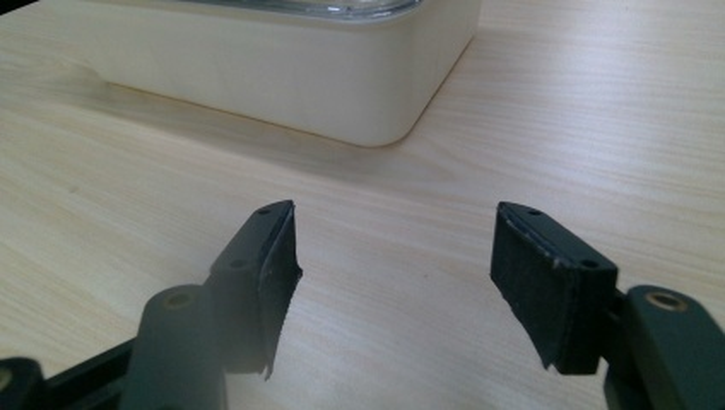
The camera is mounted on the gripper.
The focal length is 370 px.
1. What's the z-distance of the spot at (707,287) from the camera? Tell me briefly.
Close to 14.4 cm.
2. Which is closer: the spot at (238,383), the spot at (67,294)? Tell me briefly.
The spot at (238,383) is closer.
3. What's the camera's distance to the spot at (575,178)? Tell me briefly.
Somewhere near 19.1 cm.
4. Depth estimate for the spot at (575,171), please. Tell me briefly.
Somewhere near 19.4 cm.
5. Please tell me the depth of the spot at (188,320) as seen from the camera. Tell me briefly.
Roughly 6.2 cm from the viewpoint.
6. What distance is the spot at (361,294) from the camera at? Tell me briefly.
Roughly 15.6 cm from the viewpoint.
